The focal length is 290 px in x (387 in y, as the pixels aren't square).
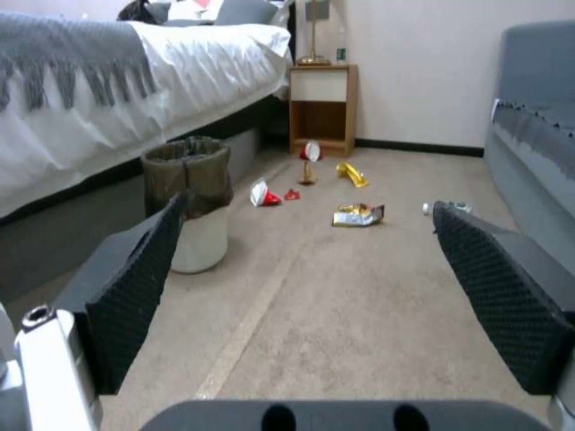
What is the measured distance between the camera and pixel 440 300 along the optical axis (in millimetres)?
727

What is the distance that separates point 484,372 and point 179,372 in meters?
0.587

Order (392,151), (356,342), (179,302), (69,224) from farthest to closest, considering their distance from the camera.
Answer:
(392,151) > (69,224) > (179,302) > (356,342)

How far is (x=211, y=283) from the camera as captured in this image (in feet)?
2.639

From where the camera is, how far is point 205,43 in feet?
3.832

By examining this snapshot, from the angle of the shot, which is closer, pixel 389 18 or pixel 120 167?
pixel 120 167

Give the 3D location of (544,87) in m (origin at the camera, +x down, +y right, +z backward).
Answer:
(-0.469, 1.270, -1.420)

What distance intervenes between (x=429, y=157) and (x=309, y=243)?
3.991ft

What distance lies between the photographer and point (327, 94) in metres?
1.727

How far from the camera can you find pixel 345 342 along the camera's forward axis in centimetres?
62.8

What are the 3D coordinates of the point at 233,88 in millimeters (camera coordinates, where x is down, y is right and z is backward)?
(-425, -244, -1305)

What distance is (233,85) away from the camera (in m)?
1.303

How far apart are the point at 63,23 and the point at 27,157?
27.0 centimetres

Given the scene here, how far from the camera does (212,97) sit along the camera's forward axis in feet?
3.871

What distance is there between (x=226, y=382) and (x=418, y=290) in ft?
1.688

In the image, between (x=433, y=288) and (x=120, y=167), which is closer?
(x=433, y=288)

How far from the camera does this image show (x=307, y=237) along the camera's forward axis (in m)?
1.014

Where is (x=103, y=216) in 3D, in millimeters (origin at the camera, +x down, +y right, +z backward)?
(5, -588, -920)

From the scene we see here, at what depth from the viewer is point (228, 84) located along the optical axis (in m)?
1.269

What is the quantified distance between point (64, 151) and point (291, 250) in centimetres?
64.1

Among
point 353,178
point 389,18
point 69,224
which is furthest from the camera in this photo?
point 389,18

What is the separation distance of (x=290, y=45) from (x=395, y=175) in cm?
99.4

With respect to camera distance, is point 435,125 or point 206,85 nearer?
point 206,85
